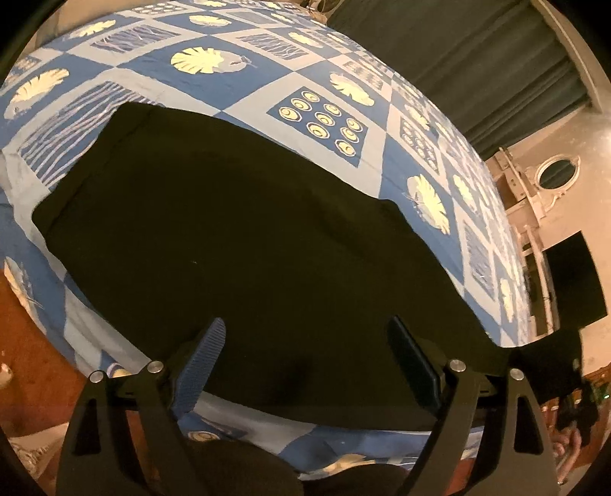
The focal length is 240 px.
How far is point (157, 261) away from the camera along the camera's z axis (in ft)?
0.390

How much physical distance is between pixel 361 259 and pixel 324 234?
4.0 cm

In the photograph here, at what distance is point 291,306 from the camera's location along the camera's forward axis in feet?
0.509

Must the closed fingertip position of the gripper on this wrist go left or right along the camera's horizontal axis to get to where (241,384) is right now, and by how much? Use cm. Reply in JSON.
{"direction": "left", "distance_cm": 4.0}

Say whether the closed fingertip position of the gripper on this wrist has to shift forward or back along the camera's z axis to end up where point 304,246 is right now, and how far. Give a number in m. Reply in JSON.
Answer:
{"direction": "forward", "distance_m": 0.044}

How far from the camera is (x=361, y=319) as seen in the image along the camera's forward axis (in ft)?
0.578

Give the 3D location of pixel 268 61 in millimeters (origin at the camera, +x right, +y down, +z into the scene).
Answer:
(-74, -380, 335)

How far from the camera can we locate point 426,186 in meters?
0.404

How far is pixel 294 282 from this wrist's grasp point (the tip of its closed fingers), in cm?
3.6

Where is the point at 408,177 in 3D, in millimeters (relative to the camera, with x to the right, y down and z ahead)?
(182, -139, 372)

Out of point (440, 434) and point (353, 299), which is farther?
point (353, 299)

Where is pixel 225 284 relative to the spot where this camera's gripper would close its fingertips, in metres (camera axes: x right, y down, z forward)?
(-0.050, -0.017, 0.009)

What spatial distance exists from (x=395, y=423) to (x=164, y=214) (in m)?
0.261

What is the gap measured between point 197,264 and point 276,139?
18.3 cm

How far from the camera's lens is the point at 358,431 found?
0.162 meters

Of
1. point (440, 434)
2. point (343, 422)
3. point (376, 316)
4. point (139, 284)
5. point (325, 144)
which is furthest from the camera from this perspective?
point (325, 144)

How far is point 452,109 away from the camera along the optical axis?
1982 mm

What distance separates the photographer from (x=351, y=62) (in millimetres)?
596

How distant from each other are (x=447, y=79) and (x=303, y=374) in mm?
3068

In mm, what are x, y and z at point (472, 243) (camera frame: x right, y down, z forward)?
(380, -27, 435)

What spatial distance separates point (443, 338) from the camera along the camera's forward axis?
0.721 ft

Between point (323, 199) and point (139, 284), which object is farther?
point (323, 199)

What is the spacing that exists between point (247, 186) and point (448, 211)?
0.432 m

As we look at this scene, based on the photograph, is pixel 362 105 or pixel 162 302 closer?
pixel 162 302

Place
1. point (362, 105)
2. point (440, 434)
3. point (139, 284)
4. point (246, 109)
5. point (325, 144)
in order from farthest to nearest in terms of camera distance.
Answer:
point (362, 105) → point (325, 144) → point (246, 109) → point (139, 284) → point (440, 434)

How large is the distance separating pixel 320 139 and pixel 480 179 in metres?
1.022

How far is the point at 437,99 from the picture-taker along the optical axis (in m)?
1.965
